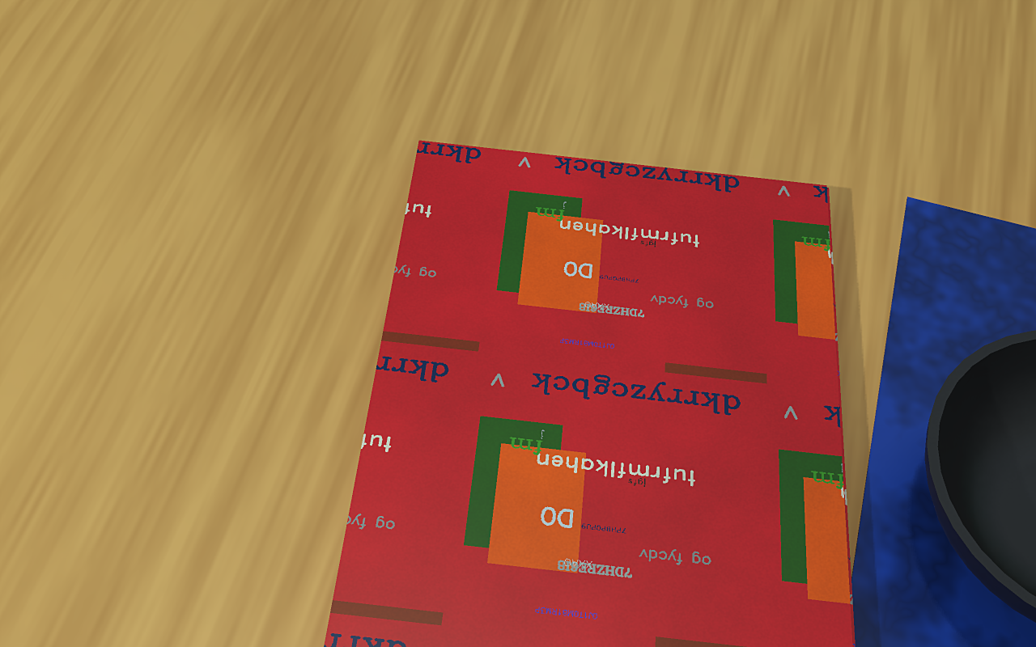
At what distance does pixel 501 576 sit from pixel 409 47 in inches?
8.57

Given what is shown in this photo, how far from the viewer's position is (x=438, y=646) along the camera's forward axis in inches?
13.50

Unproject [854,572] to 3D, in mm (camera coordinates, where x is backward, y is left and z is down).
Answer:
(-372, -96, 71)

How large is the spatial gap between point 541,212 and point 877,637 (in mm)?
168

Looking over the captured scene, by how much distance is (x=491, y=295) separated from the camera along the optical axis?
1.343ft

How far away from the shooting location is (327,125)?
1.509 ft

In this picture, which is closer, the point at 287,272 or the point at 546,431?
the point at 546,431

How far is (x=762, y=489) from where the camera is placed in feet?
1.232

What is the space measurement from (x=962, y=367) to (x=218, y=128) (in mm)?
258

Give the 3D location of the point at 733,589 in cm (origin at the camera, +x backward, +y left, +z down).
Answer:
(-35.7, -5.9, 7.3)

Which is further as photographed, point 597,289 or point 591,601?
point 597,289

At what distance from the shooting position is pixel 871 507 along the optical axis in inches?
15.15

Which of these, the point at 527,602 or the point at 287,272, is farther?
the point at 287,272

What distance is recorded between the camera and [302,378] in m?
0.400

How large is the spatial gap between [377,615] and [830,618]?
0.400ft

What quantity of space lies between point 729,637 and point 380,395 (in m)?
0.121

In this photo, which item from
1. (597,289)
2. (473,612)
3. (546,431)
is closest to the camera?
(473,612)

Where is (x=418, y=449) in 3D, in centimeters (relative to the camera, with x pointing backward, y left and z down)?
(-37.6, 2.9, 3.6)

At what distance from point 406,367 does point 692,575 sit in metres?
0.104

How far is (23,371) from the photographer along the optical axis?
1.296ft

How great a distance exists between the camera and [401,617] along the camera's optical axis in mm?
347

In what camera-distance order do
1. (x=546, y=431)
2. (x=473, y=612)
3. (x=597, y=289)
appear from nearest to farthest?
(x=473, y=612)
(x=546, y=431)
(x=597, y=289)

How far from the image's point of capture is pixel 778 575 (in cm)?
36.0
